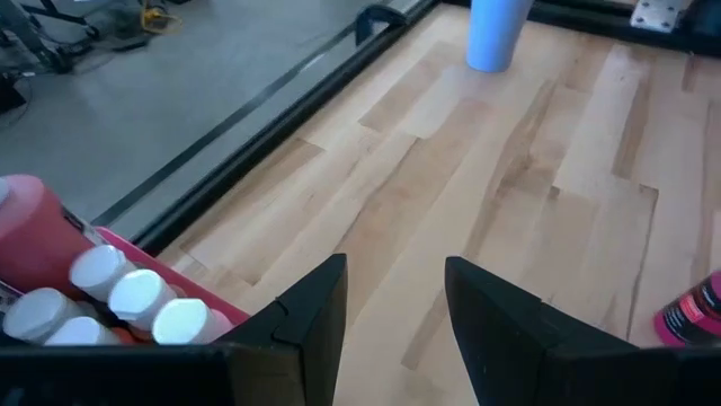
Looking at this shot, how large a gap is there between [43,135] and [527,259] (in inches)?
92.11

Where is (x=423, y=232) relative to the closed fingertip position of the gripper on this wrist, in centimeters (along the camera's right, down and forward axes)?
(4.3, 0.5, 21.7)

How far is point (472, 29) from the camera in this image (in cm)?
45.8

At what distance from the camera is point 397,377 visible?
9.99 inches

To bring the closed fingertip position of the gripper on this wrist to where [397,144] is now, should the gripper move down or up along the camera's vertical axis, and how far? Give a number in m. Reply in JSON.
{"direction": "up", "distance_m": 0.086}

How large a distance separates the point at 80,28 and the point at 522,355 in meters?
3.283

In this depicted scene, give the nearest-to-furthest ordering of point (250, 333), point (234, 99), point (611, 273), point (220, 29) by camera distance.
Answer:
point (250, 333) → point (611, 273) → point (234, 99) → point (220, 29)

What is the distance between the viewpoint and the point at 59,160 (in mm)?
1694

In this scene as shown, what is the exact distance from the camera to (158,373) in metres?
0.036

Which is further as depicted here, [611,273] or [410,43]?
[410,43]

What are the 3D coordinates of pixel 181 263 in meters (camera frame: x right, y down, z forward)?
(-0.160, 0.050, 0.320)

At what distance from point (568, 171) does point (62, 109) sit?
2.460 metres

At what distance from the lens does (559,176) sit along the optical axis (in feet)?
1.180

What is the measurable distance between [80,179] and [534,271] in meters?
1.925

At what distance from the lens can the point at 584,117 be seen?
413 millimetres

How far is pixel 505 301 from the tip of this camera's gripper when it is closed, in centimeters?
3.9

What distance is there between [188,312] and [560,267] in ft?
0.903

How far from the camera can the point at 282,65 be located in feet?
6.894

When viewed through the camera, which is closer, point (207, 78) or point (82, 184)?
point (82, 184)

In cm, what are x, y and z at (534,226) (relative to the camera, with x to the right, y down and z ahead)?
(15.3, 1.8, 32.5)

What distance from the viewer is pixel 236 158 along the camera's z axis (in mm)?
378

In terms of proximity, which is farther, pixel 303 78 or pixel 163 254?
pixel 303 78

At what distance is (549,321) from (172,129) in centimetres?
203.0

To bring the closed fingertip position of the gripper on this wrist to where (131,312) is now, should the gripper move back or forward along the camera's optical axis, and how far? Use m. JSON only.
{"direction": "forward", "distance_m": 0.077}

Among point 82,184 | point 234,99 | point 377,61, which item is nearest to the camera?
point 377,61

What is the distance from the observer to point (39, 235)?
0.190 meters

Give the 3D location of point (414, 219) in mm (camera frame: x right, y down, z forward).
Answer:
(46, 12, 337)
